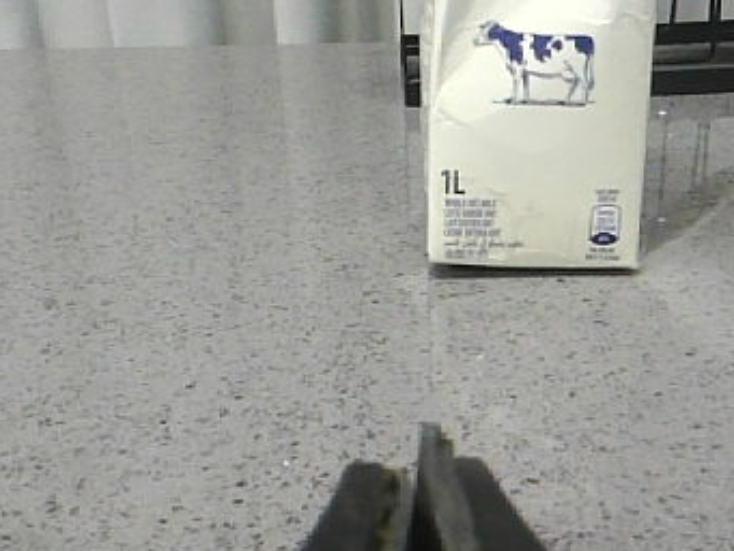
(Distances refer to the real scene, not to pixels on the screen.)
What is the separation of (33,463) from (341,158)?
0.265 meters

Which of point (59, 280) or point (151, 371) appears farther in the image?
point (59, 280)

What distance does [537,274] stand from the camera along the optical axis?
0.372 m

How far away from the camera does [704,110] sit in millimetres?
552

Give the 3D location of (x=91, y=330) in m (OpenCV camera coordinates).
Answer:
(-0.090, 0.018, 0.352)

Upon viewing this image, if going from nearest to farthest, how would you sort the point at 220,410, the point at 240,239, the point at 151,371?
the point at 220,410, the point at 151,371, the point at 240,239

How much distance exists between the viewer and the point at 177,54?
0.743 metres

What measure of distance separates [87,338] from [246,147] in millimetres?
208

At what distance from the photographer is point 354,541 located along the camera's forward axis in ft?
0.320

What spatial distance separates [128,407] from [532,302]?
5.36 inches

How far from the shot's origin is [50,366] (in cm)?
32.9

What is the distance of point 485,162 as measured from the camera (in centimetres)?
35.2

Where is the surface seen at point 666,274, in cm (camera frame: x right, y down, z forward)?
(10.5, 0.0, 36.6)

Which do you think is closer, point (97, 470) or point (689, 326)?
point (97, 470)

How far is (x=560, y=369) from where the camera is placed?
309mm

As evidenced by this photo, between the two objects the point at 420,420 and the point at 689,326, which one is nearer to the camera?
the point at 420,420

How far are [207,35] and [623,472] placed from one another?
58.6 centimetres

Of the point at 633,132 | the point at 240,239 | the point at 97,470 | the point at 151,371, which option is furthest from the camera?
the point at 240,239

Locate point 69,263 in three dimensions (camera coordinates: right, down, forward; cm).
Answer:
(-11.2, -0.4, 40.5)

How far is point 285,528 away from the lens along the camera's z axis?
0.815 feet

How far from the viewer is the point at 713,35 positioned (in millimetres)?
677

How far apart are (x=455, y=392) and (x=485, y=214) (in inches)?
3.21

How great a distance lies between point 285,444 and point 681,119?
33.9 centimetres
